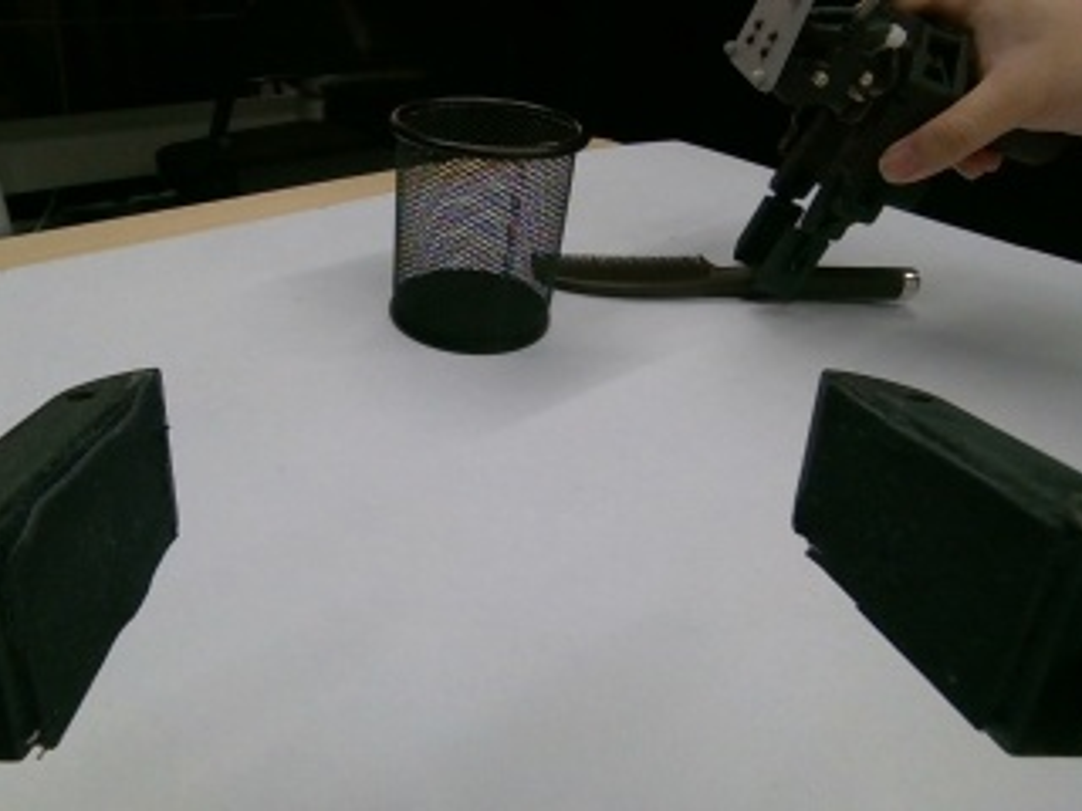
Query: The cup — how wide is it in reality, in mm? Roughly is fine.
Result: 76 mm
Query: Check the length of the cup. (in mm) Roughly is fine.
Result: 126 mm
